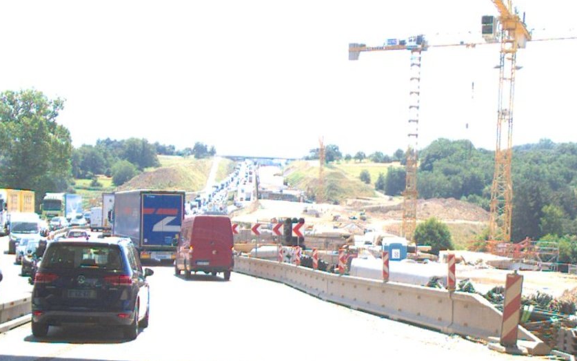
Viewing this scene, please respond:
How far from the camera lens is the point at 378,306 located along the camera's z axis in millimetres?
27335

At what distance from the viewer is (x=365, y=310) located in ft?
93.7

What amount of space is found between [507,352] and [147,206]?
4653 centimetres

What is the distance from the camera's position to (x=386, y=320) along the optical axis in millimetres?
25010

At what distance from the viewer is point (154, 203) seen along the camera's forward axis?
206 feet

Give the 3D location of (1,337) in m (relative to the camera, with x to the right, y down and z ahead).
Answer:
(-4.62, 2.40, 17.84)

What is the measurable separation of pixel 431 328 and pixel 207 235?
2475cm

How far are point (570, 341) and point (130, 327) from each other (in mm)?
7001

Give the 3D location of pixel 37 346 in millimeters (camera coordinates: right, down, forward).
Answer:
(-3972, 2506, 17504)

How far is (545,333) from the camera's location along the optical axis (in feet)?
61.9

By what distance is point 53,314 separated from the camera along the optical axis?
17.5 meters

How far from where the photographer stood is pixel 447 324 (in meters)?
21.8

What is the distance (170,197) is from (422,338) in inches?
1730

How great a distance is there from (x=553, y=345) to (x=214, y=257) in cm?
2892

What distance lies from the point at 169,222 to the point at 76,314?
150 ft

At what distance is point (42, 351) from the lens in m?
16.3

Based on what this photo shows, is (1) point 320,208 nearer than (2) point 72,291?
No

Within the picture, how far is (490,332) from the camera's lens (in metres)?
19.7

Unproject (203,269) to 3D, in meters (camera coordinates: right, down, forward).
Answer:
(-3.55, 3.55, 46.48)
